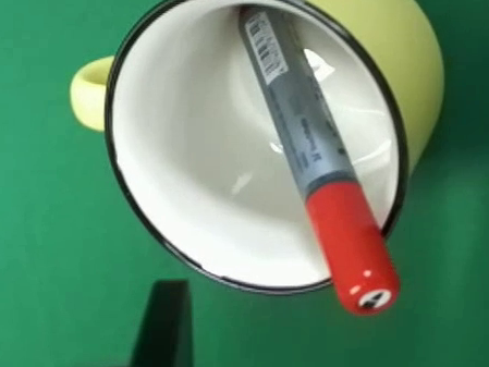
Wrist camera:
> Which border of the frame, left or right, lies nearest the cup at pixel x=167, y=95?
left
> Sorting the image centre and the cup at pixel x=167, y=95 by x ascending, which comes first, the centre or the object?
the object
